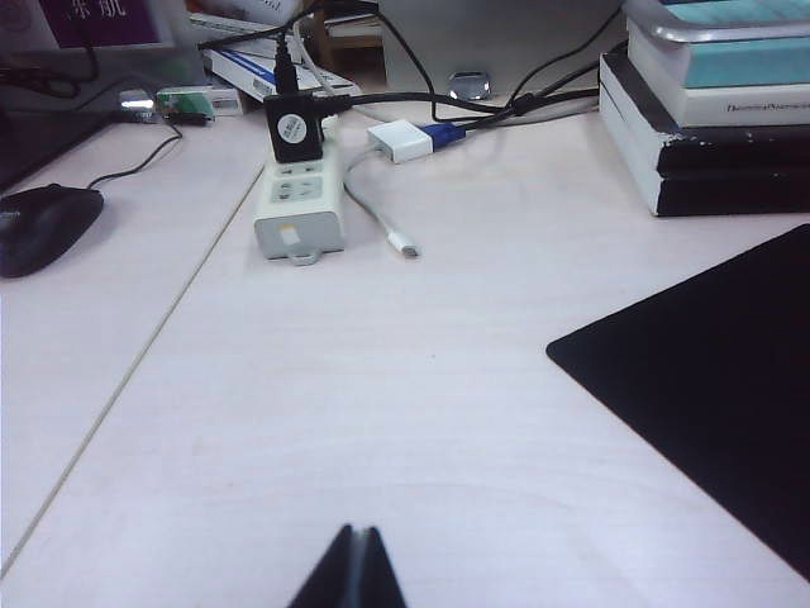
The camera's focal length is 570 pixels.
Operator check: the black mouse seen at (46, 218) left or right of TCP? left
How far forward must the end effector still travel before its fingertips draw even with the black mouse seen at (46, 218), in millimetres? 327 mm
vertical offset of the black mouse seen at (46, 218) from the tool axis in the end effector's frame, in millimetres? down 67 mm
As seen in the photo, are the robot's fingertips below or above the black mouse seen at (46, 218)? below
